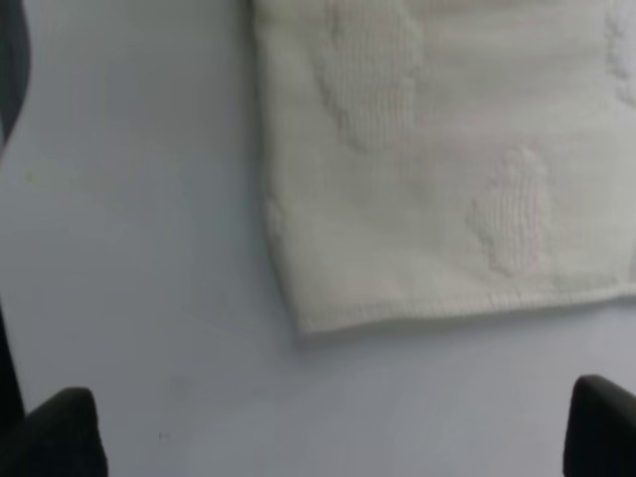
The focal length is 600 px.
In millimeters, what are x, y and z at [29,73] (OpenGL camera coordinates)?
(-88, 51, -184)

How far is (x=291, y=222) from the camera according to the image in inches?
7.56

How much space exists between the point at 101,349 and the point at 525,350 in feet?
0.46

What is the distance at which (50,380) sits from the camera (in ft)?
0.68

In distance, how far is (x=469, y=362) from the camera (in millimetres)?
204

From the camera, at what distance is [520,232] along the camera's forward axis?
0.19 metres

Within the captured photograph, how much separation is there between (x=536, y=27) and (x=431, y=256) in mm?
74

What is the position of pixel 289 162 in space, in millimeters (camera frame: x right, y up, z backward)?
(-10, 24, -187)

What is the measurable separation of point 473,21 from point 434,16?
1.1 centimetres

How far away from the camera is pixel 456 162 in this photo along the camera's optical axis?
0.19m

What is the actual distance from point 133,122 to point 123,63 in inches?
0.70

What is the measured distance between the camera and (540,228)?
190 mm

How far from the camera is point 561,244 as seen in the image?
19.0cm

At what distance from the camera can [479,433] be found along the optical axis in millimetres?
210

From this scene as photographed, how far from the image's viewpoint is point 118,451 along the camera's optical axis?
0.21 m

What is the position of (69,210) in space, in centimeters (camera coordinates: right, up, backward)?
(-8.1, 1.0, -19.6)

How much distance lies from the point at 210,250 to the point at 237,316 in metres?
0.02

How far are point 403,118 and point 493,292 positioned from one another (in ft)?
0.21
